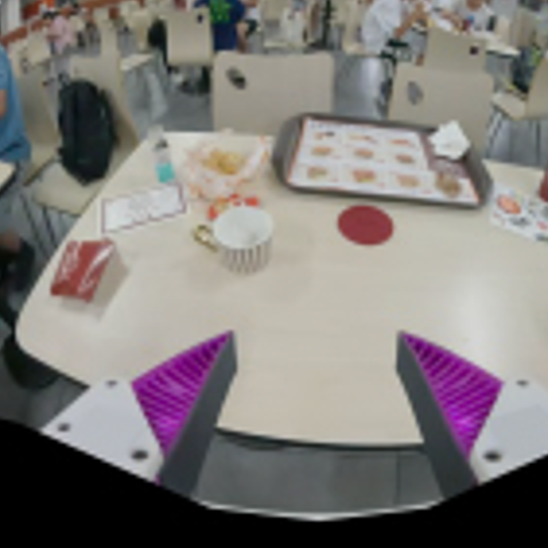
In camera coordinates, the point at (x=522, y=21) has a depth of 140.1 inches.
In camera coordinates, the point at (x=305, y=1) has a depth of 119.4 inches.
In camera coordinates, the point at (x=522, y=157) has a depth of 80.1 inches.
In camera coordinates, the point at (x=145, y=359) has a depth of 15.3 inches.
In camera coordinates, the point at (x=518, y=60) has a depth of 64.6 inches.
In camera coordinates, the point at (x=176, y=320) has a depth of 16.7 inches.
